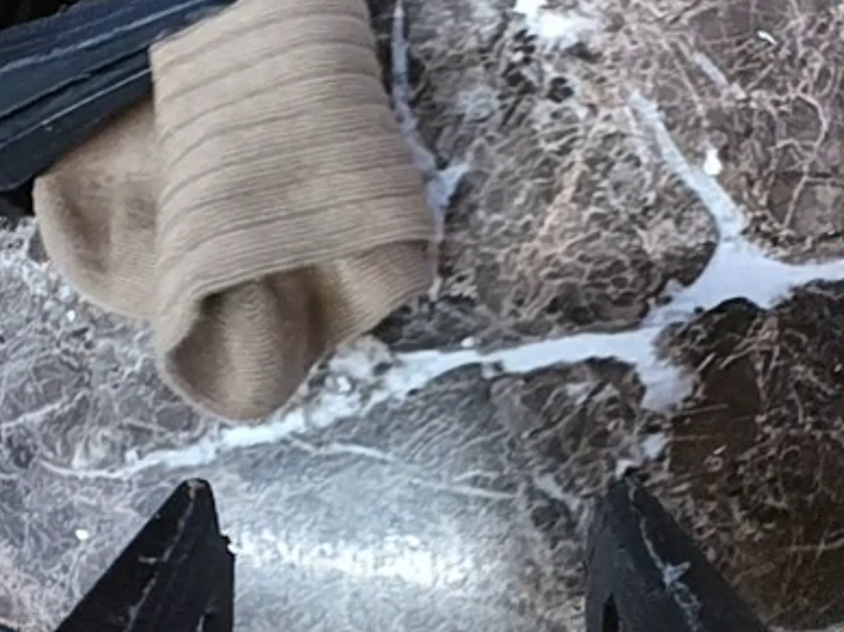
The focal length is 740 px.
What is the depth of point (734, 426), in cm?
13.2
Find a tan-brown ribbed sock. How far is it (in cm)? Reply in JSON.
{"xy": [244, 216], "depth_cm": 12.4}
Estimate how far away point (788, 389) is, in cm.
13.0
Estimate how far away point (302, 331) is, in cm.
14.0
